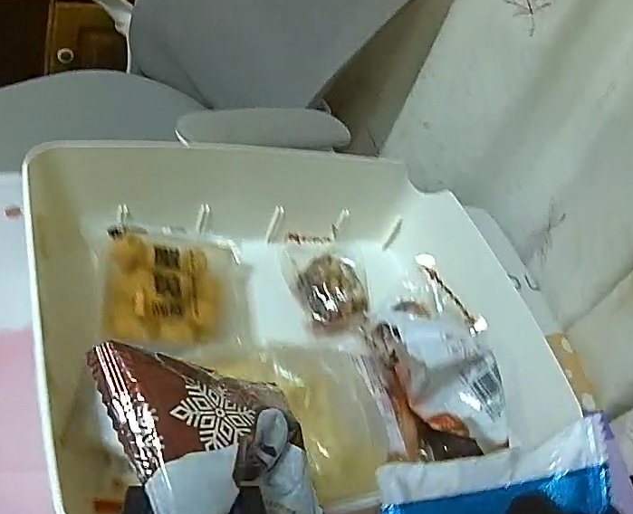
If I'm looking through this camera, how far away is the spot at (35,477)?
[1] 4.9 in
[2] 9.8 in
2
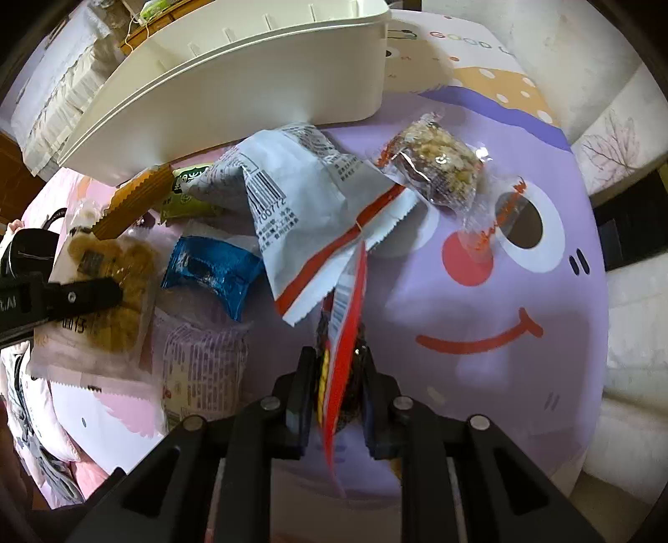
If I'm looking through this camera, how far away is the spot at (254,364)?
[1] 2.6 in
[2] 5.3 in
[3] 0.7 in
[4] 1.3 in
2
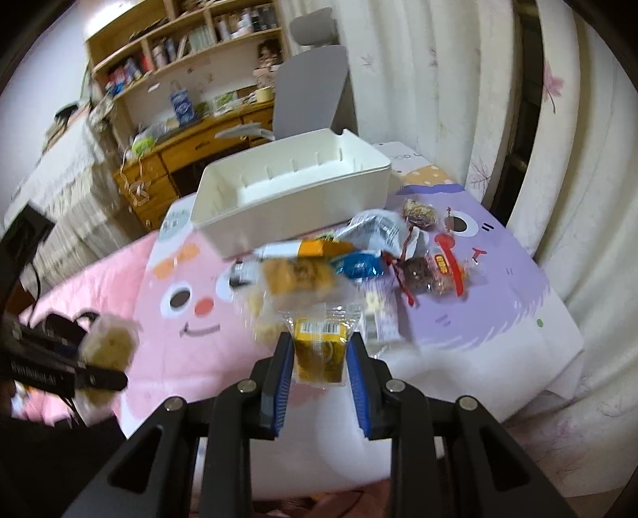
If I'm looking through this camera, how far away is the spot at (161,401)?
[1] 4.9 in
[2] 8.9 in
2
